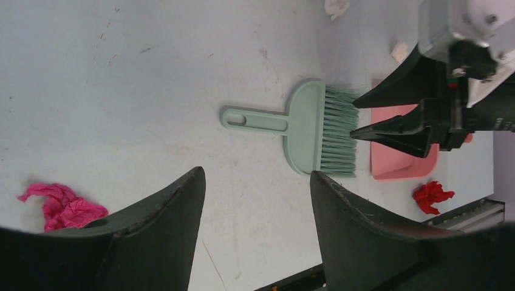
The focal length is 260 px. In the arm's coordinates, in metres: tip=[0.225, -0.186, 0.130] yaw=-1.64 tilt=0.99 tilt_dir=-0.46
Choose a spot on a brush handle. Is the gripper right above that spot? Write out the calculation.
Brush handle: pixel (263, 122)
Going straight down, the gripper lands at: (194, 164)
Error right in the image ≈ 0.079 m
Error up in the image ≈ 0.045 m
Image right, in the arm's axes = (cos(yaw), sin(yaw)) = (cos(-1.64), sin(-1.64)) = (-0.069, -0.998)
Image up, in the arm's axes = (-sin(yaw), cos(yaw)) = (0.998, -0.069)
Move = error right × image right + error up × image up = 0.079 × (-0.069, -0.998) + 0.045 × (0.998, -0.069) = (0.039, -0.082) m
Target = tip + move = (0.225, -0.186) + (0.039, -0.082) = (0.264, -0.268) m
Distance to move = √(0.039² + (-0.082)²) = 0.091 m
Lined up (within 0.02 m)? 0.091 ≥ 0.02, so no
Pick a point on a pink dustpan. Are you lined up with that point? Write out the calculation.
Pink dustpan: pixel (396, 166)
Going straight down, the gripper lands at: (194, 164)
Error right in the image ≈ 0.324 m
Error up in the image ≈ -0.017 m
Image right, in the arm's axes = (cos(yaw), sin(yaw)) = (cos(-1.64), sin(-1.64)) = (-0.069, -0.998)
Image up, in the arm's axes = (-sin(yaw), cos(yaw)) = (0.998, -0.069)
Move = error right × image right + error up × image up = 0.324 × (-0.069, -0.998) + (-0.017) × (0.998, -0.069) = (-0.039, -0.322) m
Target = tip + move = (0.225, -0.186) + (-0.039, -0.322) = (0.186, -0.508) m
Distance to move = √((-0.039)² + (-0.322)²) = 0.324 m
Lined up (within 0.02 m)? 0.324 ≥ 0.02, so no
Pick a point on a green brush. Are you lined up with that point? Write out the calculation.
Green brush: pixel (319, 122)
Going straight down, the gripper lands at: (194, 164)
Error right in the image ≈ 0.157 m
Error up in the image ≈ 0.047 m
Image right, in the arm's axes = (cos(yaw), sin(yaw)) = (cos(-1.64), sin(-1.64)) = (-0.069, -0.998)
Image up, in the arm's axes = (-sin(yaw), cos(yaw)) = (0.998, -0.069)
Move = error right × image right + error up × image up = 0.157 × (-0.069, -0.998) + 0.047 × (0.998, -0.069) = (0.036, -0.160) m
Target = tip + move = (0.225, -0.186) + (0.036, -0.160) = (0.261, -0.346) m
Distance to move = √(0.036² + (-0.160)²) = 0.164 m
Lined up (within 0.02 m)? 0.164 ≥ 0.02, so no
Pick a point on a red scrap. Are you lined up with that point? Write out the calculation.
Red scrap: pixel (430, 194)
Going straight down, the gripper lands at: (194, 164)
Error right in the image ≈ 0.406 m
Error up in the image ≈ -0.068 m
Image right, in the arm's axes = (cos(yaw), sin(yaw)) = (cos(-1.64), sin(-1.64)) = (-0.069, -0.998)
Image up, in the arm's axes = (-sin(yaw), cos(yaw)) = (0.998, -0.069)
Move = error right × image right + error up × image up = 0.406 × (-0.069, -0.998) + (-0.068) × (0.998, -0.069) = (-0.096, -0.400) m
Target = tip + move = (0.225, -0.186) + (-0.096, -0.400) = (0.129, -0.586) m
Distance to move = √((-0.096)² + (-0.400)²) = 0.411 m
Lined up (within 0.02 m)? 0.411 ≥ 0.02, so no
